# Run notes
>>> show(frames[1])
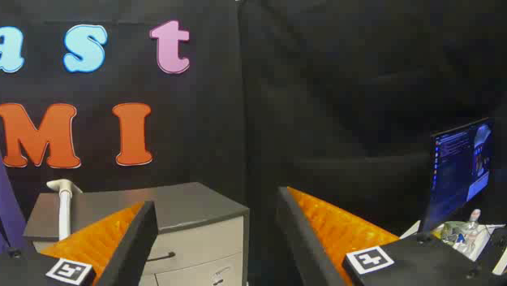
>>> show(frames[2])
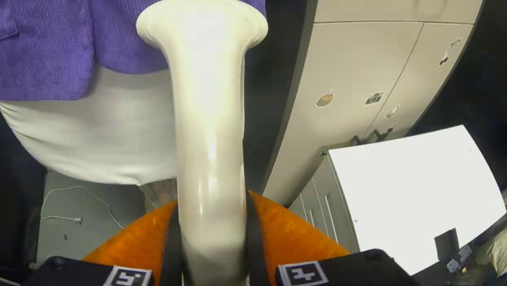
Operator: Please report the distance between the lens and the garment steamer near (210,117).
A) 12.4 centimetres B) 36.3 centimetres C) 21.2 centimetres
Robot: A
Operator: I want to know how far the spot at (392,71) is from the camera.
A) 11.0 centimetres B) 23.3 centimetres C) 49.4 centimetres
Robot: C
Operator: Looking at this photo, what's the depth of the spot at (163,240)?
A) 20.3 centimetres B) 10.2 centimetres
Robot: B
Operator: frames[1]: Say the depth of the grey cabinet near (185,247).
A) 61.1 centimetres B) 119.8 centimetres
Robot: A
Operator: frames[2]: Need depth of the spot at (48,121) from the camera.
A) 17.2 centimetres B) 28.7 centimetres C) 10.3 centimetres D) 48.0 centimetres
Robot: B
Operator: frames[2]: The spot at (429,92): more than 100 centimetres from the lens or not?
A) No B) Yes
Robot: A
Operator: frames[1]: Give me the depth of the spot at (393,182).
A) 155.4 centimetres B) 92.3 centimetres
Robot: B
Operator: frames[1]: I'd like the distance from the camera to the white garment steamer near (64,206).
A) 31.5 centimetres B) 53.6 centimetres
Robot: B
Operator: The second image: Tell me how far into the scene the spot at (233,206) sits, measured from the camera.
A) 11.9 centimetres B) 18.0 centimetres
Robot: A
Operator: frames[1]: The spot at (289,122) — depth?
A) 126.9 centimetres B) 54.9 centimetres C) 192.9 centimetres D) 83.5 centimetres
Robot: A
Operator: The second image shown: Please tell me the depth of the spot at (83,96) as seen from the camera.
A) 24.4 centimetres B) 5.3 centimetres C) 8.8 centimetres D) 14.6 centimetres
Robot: A
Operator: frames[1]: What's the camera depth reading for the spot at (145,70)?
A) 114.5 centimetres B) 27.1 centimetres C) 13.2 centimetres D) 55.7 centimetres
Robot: A
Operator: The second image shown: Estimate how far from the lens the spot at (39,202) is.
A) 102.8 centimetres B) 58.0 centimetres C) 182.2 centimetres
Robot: A
